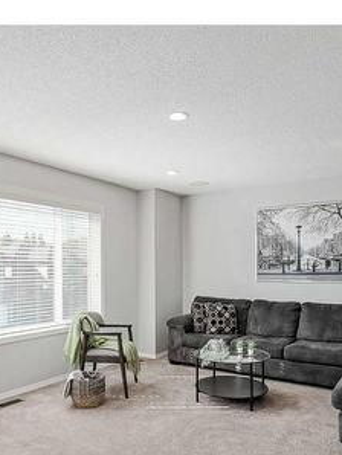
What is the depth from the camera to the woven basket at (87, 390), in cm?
355.3
